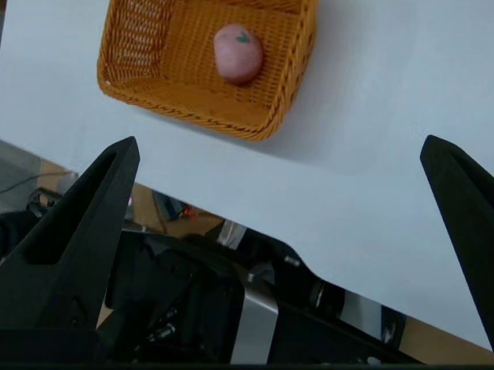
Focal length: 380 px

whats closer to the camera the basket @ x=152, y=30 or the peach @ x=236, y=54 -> The peach
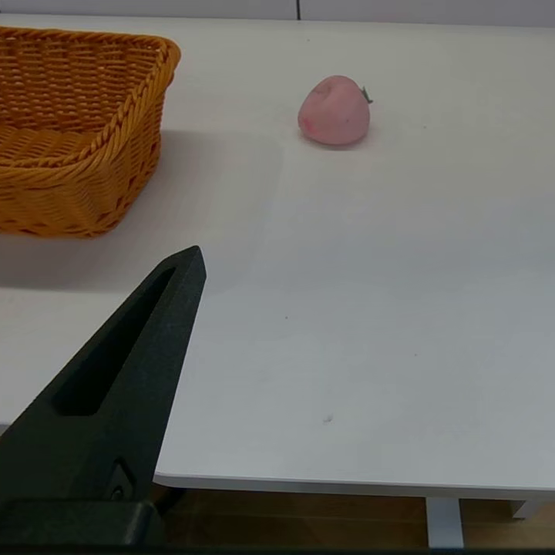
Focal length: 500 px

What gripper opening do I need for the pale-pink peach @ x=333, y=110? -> Approximately 6 centimeters
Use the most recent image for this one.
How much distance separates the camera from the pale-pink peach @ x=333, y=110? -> Approximately 40 centimeters
